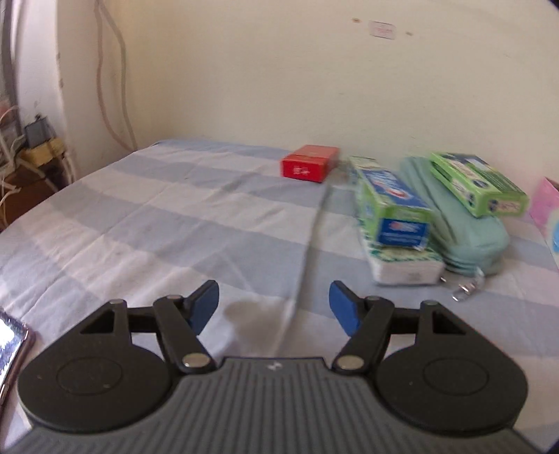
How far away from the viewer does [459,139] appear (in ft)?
1.011

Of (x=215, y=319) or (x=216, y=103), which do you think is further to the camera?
(x=216, y=103)

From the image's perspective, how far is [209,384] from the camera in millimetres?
52

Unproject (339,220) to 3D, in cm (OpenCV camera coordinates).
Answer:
(6.4, -0.4, 24.8)

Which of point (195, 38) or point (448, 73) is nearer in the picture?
point (448, 73)

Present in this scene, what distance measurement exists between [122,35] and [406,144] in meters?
0.620

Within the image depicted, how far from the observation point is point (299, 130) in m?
0.406

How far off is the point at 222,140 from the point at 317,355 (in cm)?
42.6

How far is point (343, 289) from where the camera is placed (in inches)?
4.84

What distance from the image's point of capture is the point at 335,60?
32.2cm

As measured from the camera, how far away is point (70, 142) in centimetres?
42.4

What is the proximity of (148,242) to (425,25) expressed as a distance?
1.448ft

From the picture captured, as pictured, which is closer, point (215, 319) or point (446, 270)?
point (215, 319)

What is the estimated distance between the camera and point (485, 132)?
0.281m

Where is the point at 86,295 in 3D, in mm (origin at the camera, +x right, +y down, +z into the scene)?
(-147, 55, 163)

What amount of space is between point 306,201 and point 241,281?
0.129 m

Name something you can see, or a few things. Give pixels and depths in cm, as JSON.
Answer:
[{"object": "pale green pouch", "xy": [468, 227], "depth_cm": 18.6}, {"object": "white packet", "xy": [405, 267], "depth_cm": 16.6}, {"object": "striped cloth", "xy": [168, 223], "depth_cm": 24.4}, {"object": "red box", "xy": [310, 163], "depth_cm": 30.8}, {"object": "green carton", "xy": [479, 185], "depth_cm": 19.6}, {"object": "toothpaste box", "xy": [391, 206], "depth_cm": 15.9}]

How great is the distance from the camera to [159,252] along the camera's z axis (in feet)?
0.686
